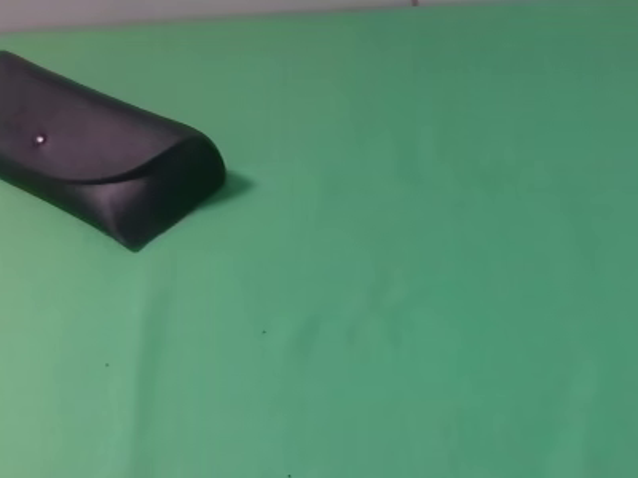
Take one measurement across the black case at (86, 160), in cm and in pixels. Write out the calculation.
Actual size ~ 6.8 cm
Edge pixels: (62, 209), (116, 101)
Apparent size = sqrt((116 - 62)**2 + (209 - 101)**2) = 121 px
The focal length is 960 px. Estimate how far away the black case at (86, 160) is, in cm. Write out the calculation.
Distance from the camera = focal length * actual size / apparent size = 960 * 6.8 / 121 = 54.0 cm
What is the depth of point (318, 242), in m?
0.52
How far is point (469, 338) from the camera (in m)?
0.46
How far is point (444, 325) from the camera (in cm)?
47.1
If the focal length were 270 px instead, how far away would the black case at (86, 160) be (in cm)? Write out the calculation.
Distance from the camera = focal length * actual size / apparent size = 270 * 6.8 / 121 = 15.2 cm
